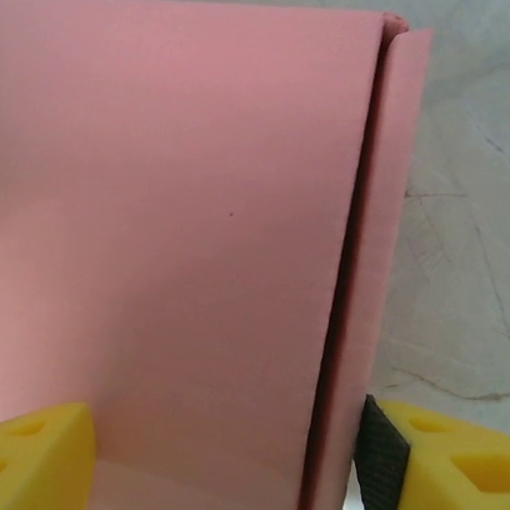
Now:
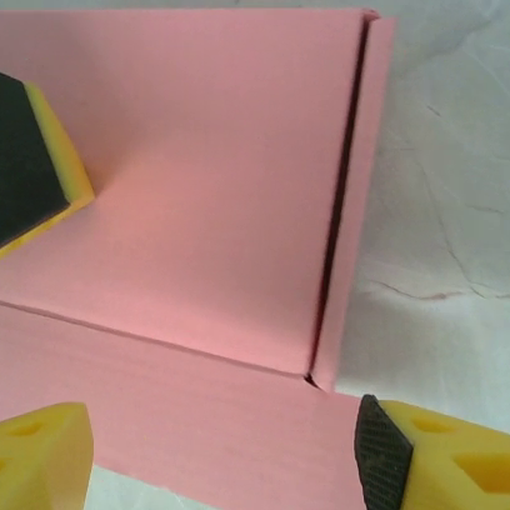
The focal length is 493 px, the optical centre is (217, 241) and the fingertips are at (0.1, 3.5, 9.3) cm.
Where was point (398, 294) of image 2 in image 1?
[435, 390]
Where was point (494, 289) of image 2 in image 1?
out of view
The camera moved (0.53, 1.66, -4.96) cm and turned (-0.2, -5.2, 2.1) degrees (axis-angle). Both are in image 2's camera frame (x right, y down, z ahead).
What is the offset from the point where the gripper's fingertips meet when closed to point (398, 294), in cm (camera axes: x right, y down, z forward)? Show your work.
In image 1: (435, 390)
Lens distortion: small
Without the rotation = (435, 390) rotated by (0.2, 5.2, -2.1) degrees = (496, 386)
Shift in x = 496 - 398 = 98 px
Pixels from centre = 496 - 217 = 279 px
Depth = (focal length × move right - pixels from centre × move ahead) / shift = (493 × 0.53 - 279 × (-4.96)) / 98 = (261.29 - (-1383.84)) / 98 = 1645.13 / 98 = 16.8 cm
Right of the camera = (x - centre x) × depth / focal length = (398 - 217) × 16.8 / 493 = 6.2 cm
Down from the camera = (y - centre y) × depth / focal length = (294 - 241) × 16.8 / 493 = 1.8 cm
Offset = (right, down, depth) - fingertips = (6.2, 1.8, 16.8) - (0.1, 3.5, 9.3) = (6.1, -1.7, 7.5) cm
Between the fingers? no
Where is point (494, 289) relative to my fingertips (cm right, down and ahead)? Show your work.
In image 1: out of view, so can't triangulate
Depth ≈ 15.6 cm
Right of the camera = (x - centre x) × depth / focal length = (494 - 217) × 15.6 / 493 = 8.8 cm
Down from the camera = (y - centre y) × depth / focal length = (289 - 241) × 15.6 / 493 = 1.5 cm
Offset = (right, down, depth) - fingertips = (8.8, 1.5, 15.6) - (0.1, 3.5, 9.3) = (8.7, -2.0, 6.3) cm
Between the fingers? no
